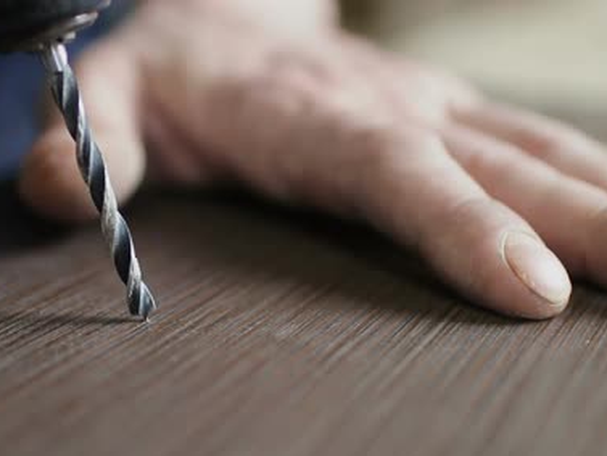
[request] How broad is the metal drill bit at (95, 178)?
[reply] 0.5 cm
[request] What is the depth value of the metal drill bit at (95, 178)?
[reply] 28.1 cm
